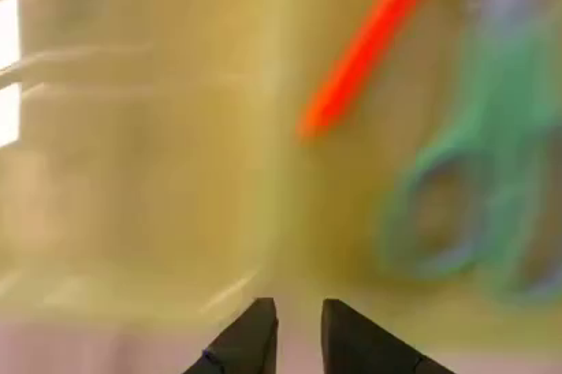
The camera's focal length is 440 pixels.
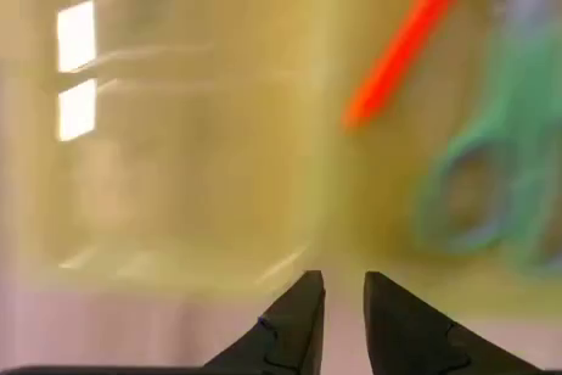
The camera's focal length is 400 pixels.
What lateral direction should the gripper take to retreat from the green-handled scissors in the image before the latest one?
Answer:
Left
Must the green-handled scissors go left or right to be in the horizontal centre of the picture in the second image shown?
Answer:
Left
